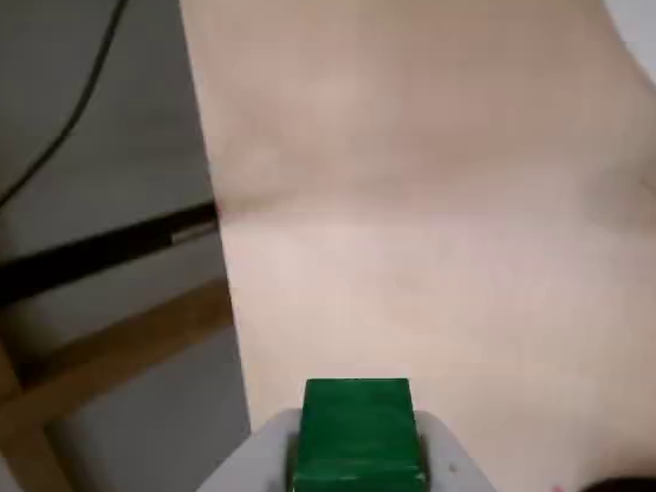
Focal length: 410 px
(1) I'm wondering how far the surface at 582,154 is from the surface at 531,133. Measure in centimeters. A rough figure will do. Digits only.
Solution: 2
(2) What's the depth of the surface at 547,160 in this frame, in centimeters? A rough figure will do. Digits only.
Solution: 19
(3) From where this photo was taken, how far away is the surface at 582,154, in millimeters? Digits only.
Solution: 186
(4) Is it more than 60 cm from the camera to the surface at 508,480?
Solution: no
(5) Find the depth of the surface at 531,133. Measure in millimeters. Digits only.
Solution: 195
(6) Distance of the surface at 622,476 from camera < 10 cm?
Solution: no
